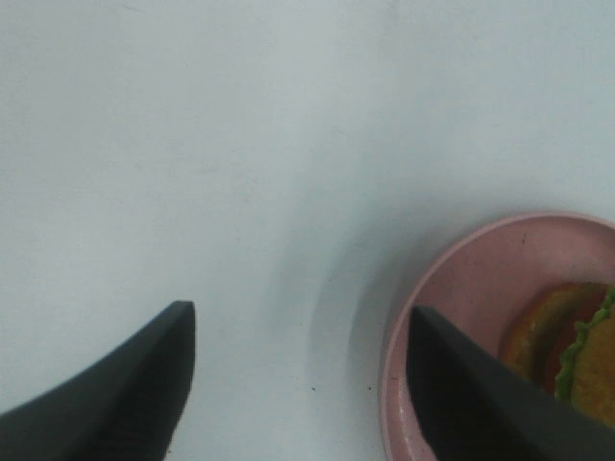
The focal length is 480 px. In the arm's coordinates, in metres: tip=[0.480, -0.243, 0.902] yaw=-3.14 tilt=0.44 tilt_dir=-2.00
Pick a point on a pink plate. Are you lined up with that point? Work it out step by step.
Pink plate: pixel (461, 279)
Where the gripper would land: (248, 278)
Error right in the picture ≈ 0.109 m
Error up in the picture ≈ 0.003 m
Picture right, in the arm's axes = (cos(yaw), sin(yaw)) = (cos(-3.14), sin(-3.14)) = (-1.000, -0.002)
Picture up, in the arm's axes = (-sin(yaw), cos(yaw)) = (0.002, -1.000)
Move = error right × picture right + error up × picture up = 0.109 × (-1.000, -0.002) + 0.003 × (0.002, -1.000) = (-0.109, -0.003) m
New position = tip + move = (0.480, -0.243) + (-0.109, -0.003) = (0.371, -0.246) m
Distance to move = √((-0.109)² + (-0.003)²) = 0.109 m
Lined up (within 0.02 m)? 0.109 ≥ 0.02, so no
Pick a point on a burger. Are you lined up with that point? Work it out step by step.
Burger: pixel (577, 350)
Where the gripper would land: (248, 278)
Error right in the picture ≈ 0.144 m
Error up in the picture ≈ -0.026 m
Picture right, in the arm's axes = (cos(yaw), sin(yaw)) = (cos(-3.14), sin(-3.14)) = (-1.000, -0.002)
Picture up, in the arm's axes = (-sin(yaw), cos(yaw)) = (0.002, -1.000)
Move = error right × picture right + error up × picture up = 0.144 × (-1.000, -0.002) + (-0.026) × (0.002, -1.000) = (-0.144, 0.026) m
New position = tip + move = (0.480, -0.243) + (-0.144, 0.026) = (0.336, -0.217) m
Distance to move = √((-0.144)² + 0.026²) = 0.146 m
Lined up (within 0.02 m)? 0.146 ≥ 0.02, so no
